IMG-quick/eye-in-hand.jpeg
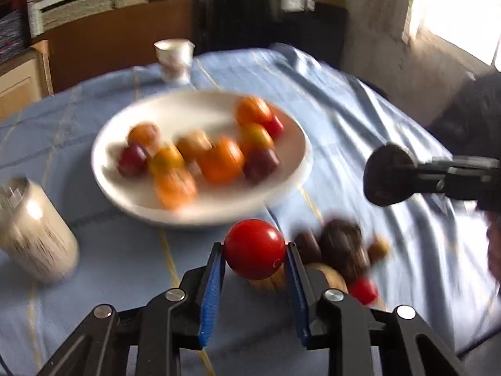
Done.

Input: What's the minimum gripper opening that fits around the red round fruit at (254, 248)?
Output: around 31 millimetres
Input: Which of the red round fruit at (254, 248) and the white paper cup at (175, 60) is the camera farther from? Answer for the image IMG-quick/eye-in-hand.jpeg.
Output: the white paper cup
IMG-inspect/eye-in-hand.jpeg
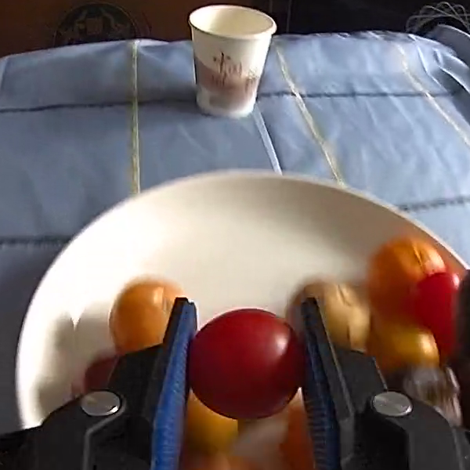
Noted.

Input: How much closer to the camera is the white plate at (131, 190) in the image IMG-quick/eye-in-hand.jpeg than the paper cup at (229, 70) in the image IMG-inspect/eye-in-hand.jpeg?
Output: 163 millimetres
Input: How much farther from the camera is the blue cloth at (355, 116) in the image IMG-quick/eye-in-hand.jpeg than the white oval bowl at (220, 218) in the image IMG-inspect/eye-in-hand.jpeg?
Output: 92 millimetres
